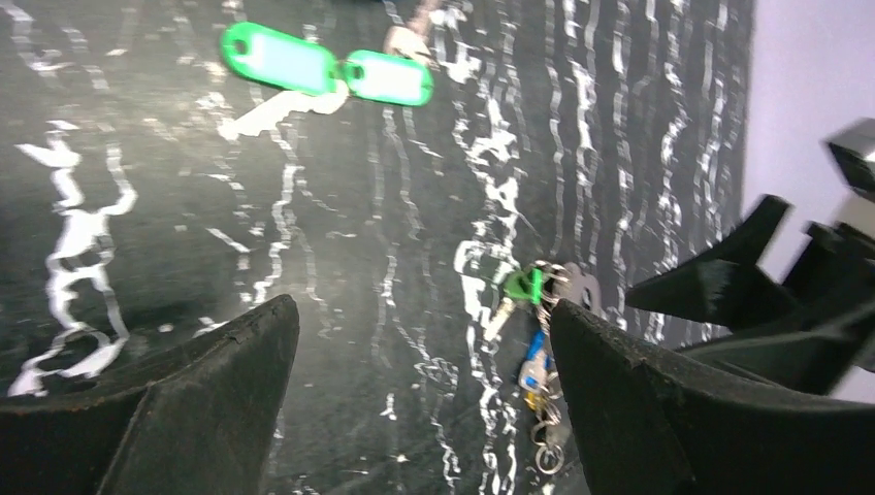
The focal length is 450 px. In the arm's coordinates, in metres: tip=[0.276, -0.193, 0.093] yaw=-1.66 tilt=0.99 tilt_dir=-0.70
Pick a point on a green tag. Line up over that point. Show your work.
Green tag: pixel (271, 57)
Spot straight below the gripper: (313, 274)
Offset right in the image ≈ -0.018 m
Offset up in the image ≈ 0.093 m
Image right, in the arm's axes = (cos(yaw), sin(yaw)) = (cos(-1.66), sin(-1.66)) = (-0.089, -0.996)
Image up, in the arm's axes = (-sin(yaw), cos(yaw)) = (0.996, -0.089)
Move = offset right × image right + offset up × image up = -0.018 × (-0.089, -0.996) + 0.093 × (0.996, -0.089) = (0.094, 0.010) m
Target = tip + move = (0.276, -0.193) + (0.094, 0.010) = (0.370, -0.183) m
Distance to move = √(0.094² + 0.010²) = 0.095 m
Already lined up (within 0.02 m)? 0.095 ≥ 0.02, so no
